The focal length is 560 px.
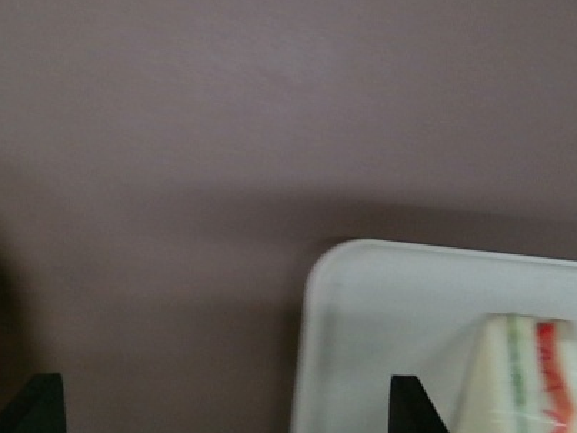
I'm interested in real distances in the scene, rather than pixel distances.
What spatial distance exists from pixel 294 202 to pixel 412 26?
4.70 inches

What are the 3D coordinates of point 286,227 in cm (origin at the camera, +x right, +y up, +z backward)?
(-0.2, -0.7, -33.1)

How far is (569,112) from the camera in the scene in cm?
31.3

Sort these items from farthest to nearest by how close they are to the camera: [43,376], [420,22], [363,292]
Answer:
[363,292], [420,22], [43,376]

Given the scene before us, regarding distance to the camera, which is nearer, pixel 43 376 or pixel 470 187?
pixel 43 376

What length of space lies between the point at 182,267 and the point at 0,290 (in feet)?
0.387

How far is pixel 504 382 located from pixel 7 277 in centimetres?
30.0

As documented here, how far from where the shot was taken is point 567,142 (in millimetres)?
316

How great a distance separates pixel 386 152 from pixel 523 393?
14.9cm

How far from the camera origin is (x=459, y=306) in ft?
1.085

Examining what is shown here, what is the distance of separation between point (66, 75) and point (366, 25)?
0.584ft

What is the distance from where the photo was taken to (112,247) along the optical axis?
33.8 cm

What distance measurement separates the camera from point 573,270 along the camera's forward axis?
325 mm

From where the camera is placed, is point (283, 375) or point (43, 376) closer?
point (43, 376)

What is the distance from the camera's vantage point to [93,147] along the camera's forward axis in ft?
1.079

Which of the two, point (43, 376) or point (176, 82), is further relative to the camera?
point (176, 82)

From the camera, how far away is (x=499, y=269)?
32.6 cm

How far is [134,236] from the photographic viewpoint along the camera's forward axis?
0.336 m

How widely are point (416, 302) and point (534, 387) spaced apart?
2.98 inches

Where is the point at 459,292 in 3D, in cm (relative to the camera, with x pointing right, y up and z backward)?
(10.0, -4.4, -32.9)

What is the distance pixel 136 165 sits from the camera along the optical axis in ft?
1.081

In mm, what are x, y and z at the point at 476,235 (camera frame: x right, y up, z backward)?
(109, -11, -326)

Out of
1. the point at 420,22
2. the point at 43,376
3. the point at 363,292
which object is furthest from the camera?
the point at 363,292
